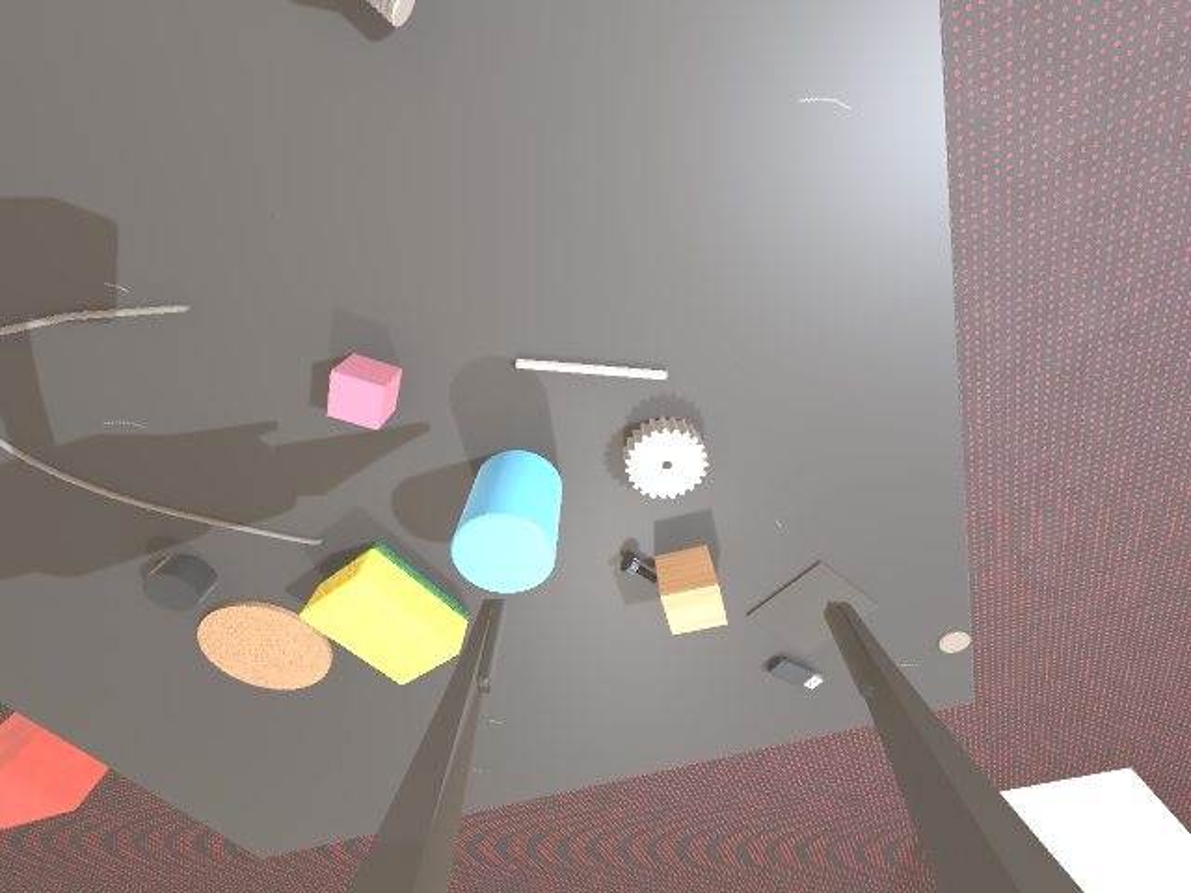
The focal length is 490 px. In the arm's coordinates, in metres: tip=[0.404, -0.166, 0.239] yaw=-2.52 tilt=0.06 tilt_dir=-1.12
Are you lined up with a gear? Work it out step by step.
Gear: at (665, 458)
Going straight down, the gripper lands at: (624, 355)
Error right in the picture ≈ 0.024 m
Error up in the picture ≈ -0.054 m
Picture right, in the arm's axes = (cos(yaw), sin(yaw)) = (cos(-2.52), sin(-2.52)) = (-0.813, -0.582)
Picture up, in the arm's axes = (-sin(yaw), cos(yaw)) = (0.582, -0.813)
Move = error right · picture right + error up · picture up = 0.024 · (-0.813, -0.582) + (-0.054) · (0.582, -0.813) = (-0.051, 0.030) m
Target = tip + move = (0.404, -0.166) + (-0.051, 0.030) = (0.353, -0.136) m
Distance to move = √((-0.051)² + 0.030²) = 0.059 m
Lined up (within 0.02 m)? 0.059 ≥ 0.02, so no
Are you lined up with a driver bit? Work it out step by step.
Driver bit: at (590, 369)
Going straight down, the gripper lands at: (624, 355)
Error right in the picture ≈ -0.018 m
Error up in the picture ≈ -0.006 m
Picture right, in the arm's axes = (cos(yaw), sin(yaw)) = (cos(-2.52), sin(-2.52)) = (-0.813, -0.582)
Picture up, in the arm's axes = (-sin(yaw), cos(yaw)) = (0.582, -0.813)
Move = error right · picture right + error up · picture up = -0.018 · (-0.813, -0.582) + (-0.006) · (0.582, -0.813) = (0.011, 0.015) m
Target = tip + move = (0.404, -0.166) + (0.011, 0.015) = (0.415, -0.151) m
Distance to move = √(0.011² + 0.015²) = 0.019 m
Lined up (within 0.02 m)? 0.019 < 0.02, so yes
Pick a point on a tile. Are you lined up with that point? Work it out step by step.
Tile: at (806, 605)
Going straight down, the gripper lands at: (624, 355)
Error right in the picture ≈ 0.136 m
Error up in the picture ≈ -0.183 m
Picture right, in the arm's axes = (cos(yaw), sin(yaw)) = (cos(-2.52), sin(-2.52)) = (-0.813, -0.582)
Picture up, in the arm's axes = (-sin(yaw), cos(yaw)) = (0.582, -0.813)
Move = error right · picture right + error up · picture up = 0.136 · (-0.813, -0.582) + (-0.183) · (0.582, -0.813) = (-0.217, 0.070) m
Target = tip + move = (0.404, -0.166) + (-0.217, 0.070) = (0.187, -0.096) m
Distance to move = √((-0.217)² + 0.070²) = 0.228 m
Lined up (within 0.02 m)? 0.228 ≥ 0.02, so no
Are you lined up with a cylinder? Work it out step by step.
Cylinder: at (508, 523)
Going straight down, the gripper lands at: (624, 355)
Error right in the picture ≈ -0.056 m
Error up in the picture ≈ -0.062 m
Picture right, in the arm's axes = (cos(yaw), sin(yaw)) = (cos(-2.52), sin(-2.52)) = (-0.813, -0.582)
Picture up, in the arm's axes = (-sin(yaw), cos(yaw)) = (0.582, -0.813)
Move = error right · picture right + error up · picture up = -0.056 · (-0.813, -0.582) + (-0.062) · (0.582, -0.813) = (0.009, 0.083) m
Target = tip + move = (0.404, -0.166) + (0.009, 0.083) = (0.413, -0.083) m
Distance to move = √(0.009² + 0.083²) = 0.083 m
Lined up (within 0.02 m)? 0.083 ≥ 0.02, so no
